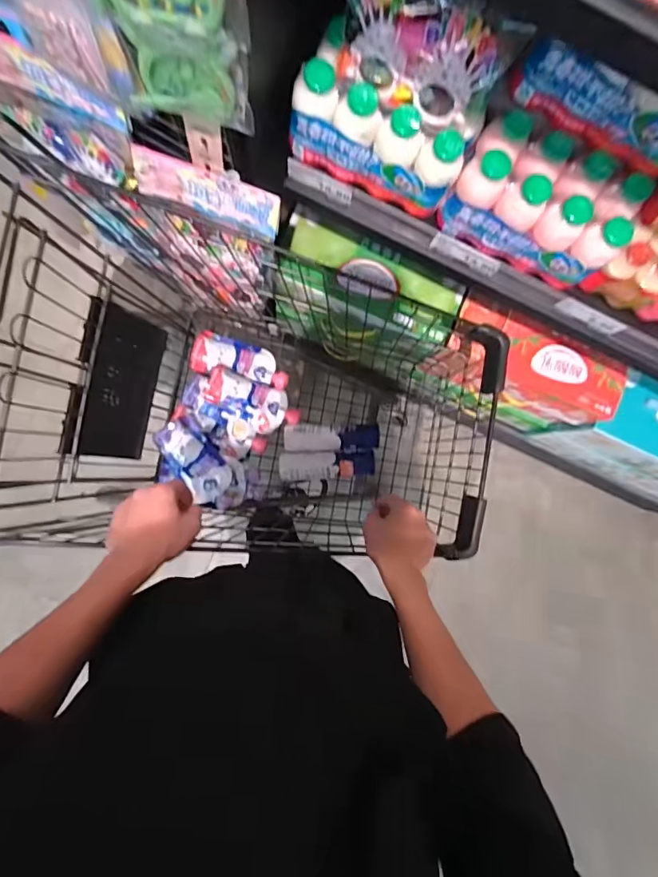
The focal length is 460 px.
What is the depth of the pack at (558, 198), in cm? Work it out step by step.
Edges: (468, 161), (628, 246)
Actual size ~ 22.2 cm
Apparent size = sqrt((628 - 468)**2 + (246 - 161)**2) = 181 px
Depth = focal length * actual size / apparent size = 460 * 22.2 / 181 = 56.4 cm
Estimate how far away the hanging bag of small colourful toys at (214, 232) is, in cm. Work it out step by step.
Edges: (134, 176), (279, 222)
Actual size ~ 22.7 cm
Apparent size = sqrt((279 - 134)**2 + (222 - 176)**2) = 152 px
Depth = focal length * actual size / apparent size = 460 * 22.7 / 152 = 68.7 cm
